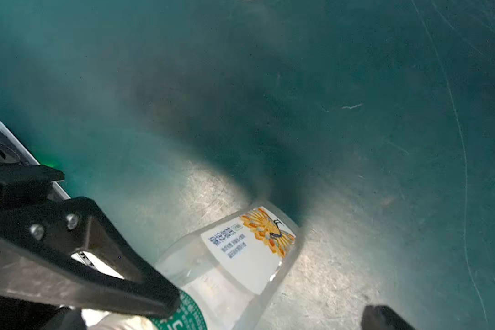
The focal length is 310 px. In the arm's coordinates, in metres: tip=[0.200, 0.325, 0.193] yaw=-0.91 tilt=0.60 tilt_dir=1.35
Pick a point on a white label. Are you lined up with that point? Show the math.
White label: pixel (242, 243)
Where the gripper would land if lowered straight down: (307, 216)
Gap right in the image ≈ -0.025 m
Gap up in the image ≈ -0.002 m
Image right, in the arm's axes = (cos(yaw), sin(yaw)) = (cos(-0.91), sin(-0.91)) = (0.614, -0.790)
Image up, in the arm's axes = (-sin(yaw), cos(yaw)) = (0.790, 0.614)
Move = gap right × image right + gap up × image up = -0.025 × (0.614, -0.790) + (-0.002) × (0.790, 0.614) = (-0.017, 0.019) m
Goal = tip + move = (0.200, 0.325) + (-0.017, 0.019) = (0.183, 0.344) m
Distance to move = √((-0.017)² + 0.019²) = 0.025 m
Lined up (within 0.02 m)? 0.025 ≥ 0.02, so no
